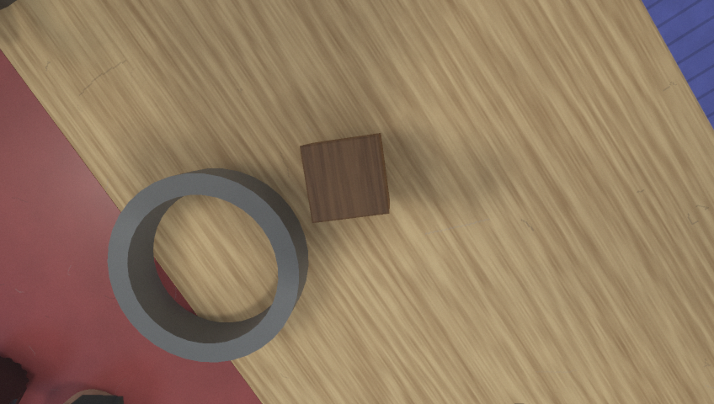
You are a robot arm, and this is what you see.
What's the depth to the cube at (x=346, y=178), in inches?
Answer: 7.5 in
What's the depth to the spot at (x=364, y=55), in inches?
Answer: 8.5 in
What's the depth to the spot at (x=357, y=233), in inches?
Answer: 9.1 in
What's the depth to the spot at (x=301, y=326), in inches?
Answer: 9.6 in
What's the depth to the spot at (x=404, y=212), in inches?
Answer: 8.9 in
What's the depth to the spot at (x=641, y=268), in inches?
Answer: 8.8 in
